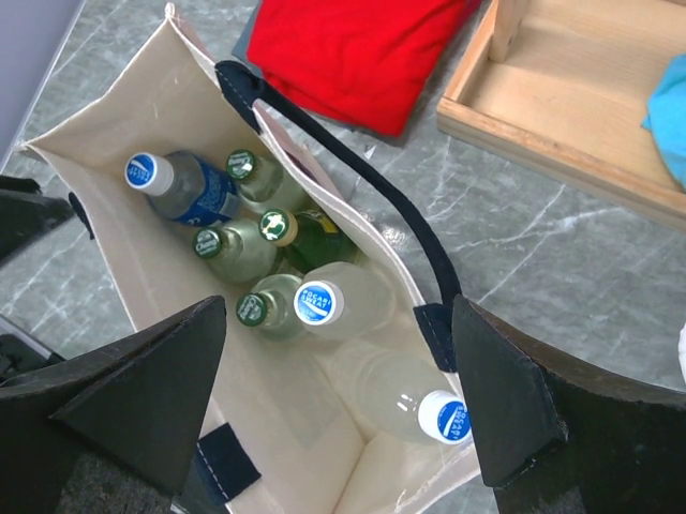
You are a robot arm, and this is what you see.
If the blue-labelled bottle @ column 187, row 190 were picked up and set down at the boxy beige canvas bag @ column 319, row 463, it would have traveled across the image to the right.
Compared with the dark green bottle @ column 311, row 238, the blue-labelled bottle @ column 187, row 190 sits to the left in the photo.
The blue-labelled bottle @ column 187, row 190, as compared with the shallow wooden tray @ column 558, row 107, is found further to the left in the image.
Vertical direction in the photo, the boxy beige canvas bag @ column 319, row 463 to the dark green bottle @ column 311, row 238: up.
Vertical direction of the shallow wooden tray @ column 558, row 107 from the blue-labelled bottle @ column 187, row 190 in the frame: up
